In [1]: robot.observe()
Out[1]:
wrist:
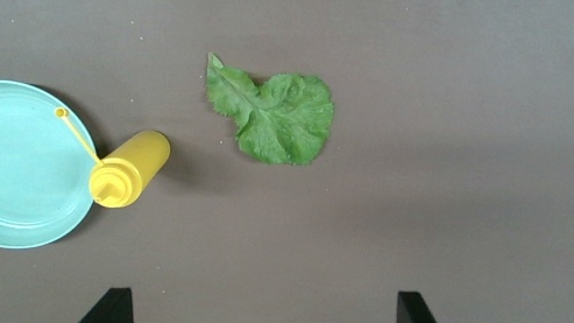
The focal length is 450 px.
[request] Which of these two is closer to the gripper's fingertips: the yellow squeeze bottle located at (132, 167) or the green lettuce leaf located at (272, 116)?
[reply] yellow squeeze bottle
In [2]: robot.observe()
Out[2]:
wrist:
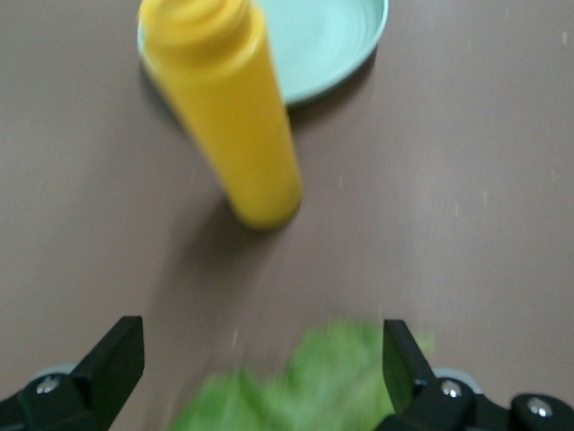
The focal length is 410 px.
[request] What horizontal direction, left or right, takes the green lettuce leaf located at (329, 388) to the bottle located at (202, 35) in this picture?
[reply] left
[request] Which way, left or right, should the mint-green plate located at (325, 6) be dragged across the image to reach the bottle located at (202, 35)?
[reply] left
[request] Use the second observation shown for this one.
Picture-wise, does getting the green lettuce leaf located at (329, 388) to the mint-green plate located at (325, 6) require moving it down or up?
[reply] up
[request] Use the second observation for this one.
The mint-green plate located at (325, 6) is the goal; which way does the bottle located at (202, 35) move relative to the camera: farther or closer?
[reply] farther
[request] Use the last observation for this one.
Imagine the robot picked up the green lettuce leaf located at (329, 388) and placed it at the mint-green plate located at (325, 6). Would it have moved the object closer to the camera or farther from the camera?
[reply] farther
